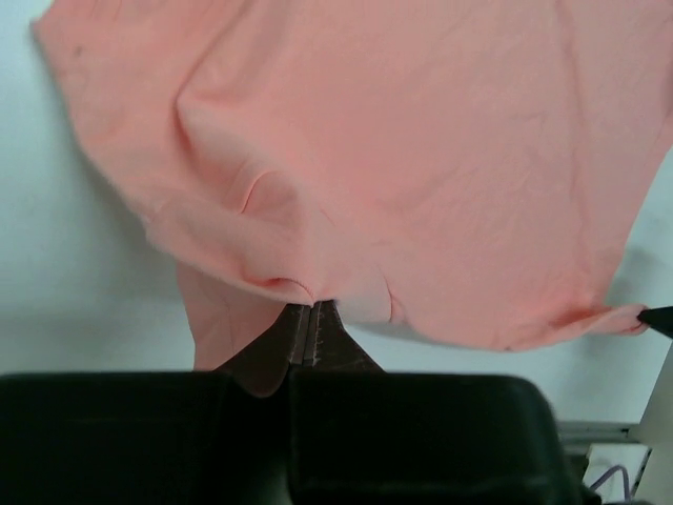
**Question:** How much distance separates the camera from point (188, 134)?
**Answer:** 25.2 cm

**Question:** How much distance separates the camera from point (572, 378)?
**Answer:** 54.3 cm

**Question:** How much distance separates the camera from point (627, 325)?
**Answer:** 48.6 cm

**Question:** How much distance separates the camera from point (174, 146)?
**Answer:** 25.2 cm

**Question:** How much distance separates the camera from point (99, 165)?
**Answer:** 22.9 cm

**Question:** How much distance separates the camera from point (269, 144)?
**Answer:** 27.8 cm

